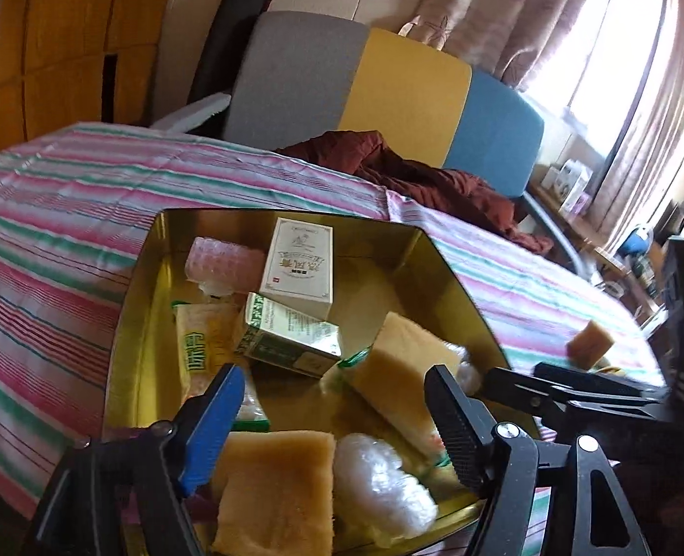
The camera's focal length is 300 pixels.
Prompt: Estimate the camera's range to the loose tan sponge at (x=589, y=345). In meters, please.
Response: around 0.34m

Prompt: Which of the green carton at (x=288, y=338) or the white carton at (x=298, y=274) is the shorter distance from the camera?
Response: the green carton

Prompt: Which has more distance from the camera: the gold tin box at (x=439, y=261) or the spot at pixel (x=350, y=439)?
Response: the gold tin box at (x=439, y=261)

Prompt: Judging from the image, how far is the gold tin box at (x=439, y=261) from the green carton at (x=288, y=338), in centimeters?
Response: around 19cm

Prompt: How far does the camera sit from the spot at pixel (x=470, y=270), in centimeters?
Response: around 42cm

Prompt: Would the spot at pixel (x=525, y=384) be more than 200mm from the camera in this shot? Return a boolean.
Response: false

